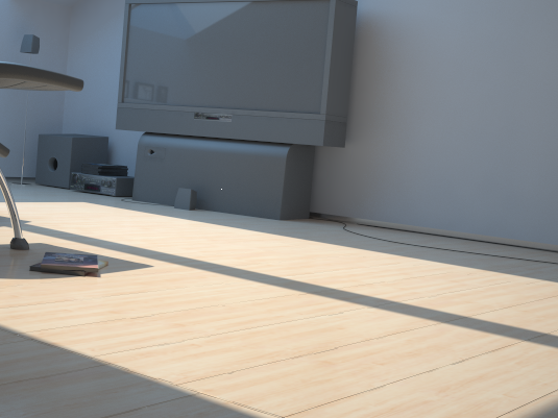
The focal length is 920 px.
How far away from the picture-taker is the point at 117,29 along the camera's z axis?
24.2 ft

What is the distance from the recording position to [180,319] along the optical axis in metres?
2.46

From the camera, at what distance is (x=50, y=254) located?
10.6 feet

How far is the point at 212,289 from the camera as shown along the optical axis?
118 inches

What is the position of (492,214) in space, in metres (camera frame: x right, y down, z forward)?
(1.26, 0.03, 5.64)

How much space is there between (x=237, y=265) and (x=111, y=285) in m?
0.82

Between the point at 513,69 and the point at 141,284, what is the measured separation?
3335 mm

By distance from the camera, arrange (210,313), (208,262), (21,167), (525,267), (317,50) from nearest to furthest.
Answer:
1. (210,313)
2. (208,262)
3. (525,267)
4. (317,50)
5. (21,167)

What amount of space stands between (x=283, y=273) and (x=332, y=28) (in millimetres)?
2654

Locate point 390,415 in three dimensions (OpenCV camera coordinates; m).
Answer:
(0.21, 0.38, 1.76)

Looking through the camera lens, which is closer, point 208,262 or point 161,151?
point 208,262

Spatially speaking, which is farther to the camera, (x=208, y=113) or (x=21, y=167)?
(x=21, y=167)

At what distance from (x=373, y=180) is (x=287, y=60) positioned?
96 centimetres

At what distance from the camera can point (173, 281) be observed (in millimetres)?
3070

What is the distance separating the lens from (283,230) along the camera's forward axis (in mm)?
5237

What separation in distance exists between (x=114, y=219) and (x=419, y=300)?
7.59ft

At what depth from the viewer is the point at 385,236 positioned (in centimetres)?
549

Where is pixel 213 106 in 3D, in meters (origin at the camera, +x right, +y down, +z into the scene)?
(-0.44, -0.69, 6.23)

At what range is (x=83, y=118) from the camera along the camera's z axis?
7618mm

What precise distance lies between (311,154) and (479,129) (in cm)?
112

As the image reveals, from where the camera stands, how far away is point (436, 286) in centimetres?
357

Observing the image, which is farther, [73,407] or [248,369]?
[248,369]

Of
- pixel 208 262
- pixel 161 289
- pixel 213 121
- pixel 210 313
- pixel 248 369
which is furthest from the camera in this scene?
pixel 213 121
